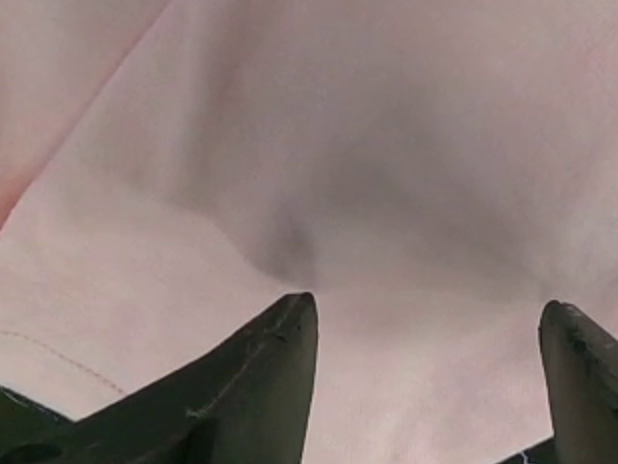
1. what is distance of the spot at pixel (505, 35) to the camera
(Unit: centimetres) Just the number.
12.2
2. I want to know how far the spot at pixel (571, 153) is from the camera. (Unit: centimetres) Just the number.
13.3
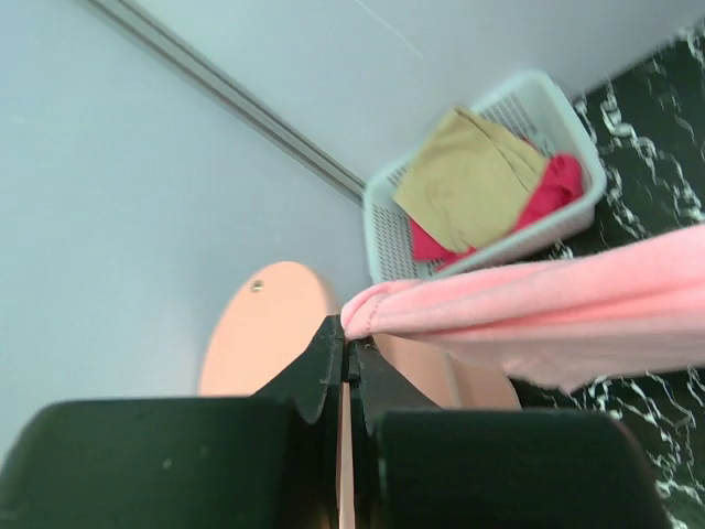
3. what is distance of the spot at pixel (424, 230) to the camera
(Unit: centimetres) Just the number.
73.3
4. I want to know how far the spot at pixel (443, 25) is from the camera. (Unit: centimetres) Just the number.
57.3
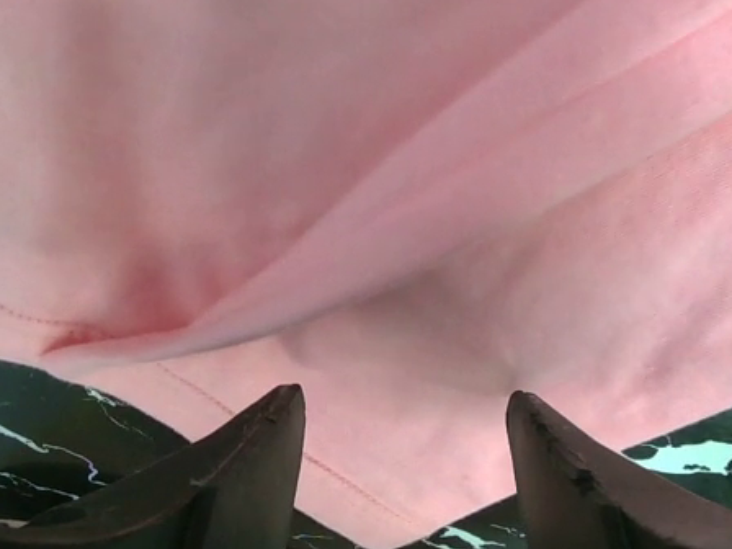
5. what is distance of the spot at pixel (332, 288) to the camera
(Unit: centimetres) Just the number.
12.9
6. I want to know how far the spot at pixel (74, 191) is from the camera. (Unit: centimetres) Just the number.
13.6
